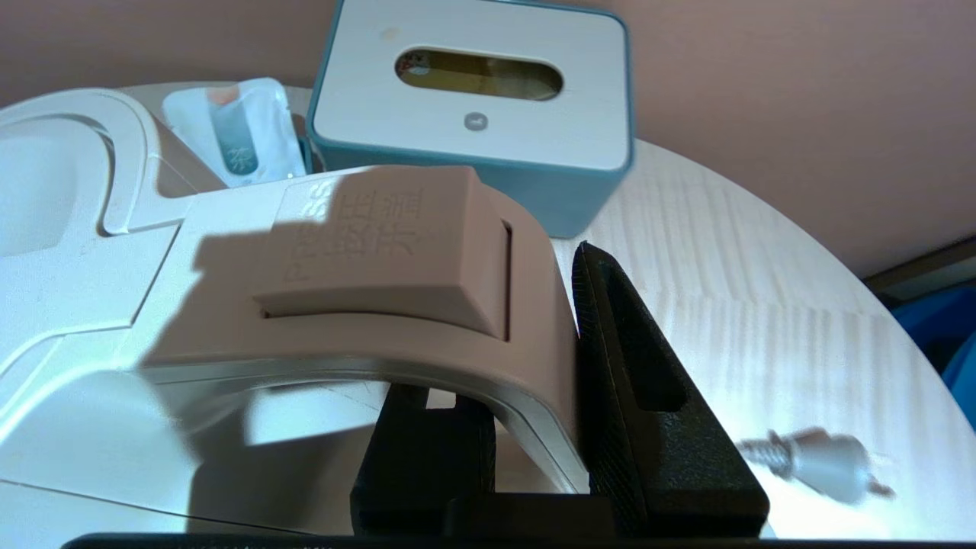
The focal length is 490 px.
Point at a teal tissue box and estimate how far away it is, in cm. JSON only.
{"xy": [472, 99], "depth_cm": 25.6}
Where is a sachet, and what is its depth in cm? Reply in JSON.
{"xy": [237, 137], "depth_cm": 28.7}
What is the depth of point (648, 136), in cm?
39.1
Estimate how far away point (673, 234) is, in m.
0.342
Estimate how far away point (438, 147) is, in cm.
24.4
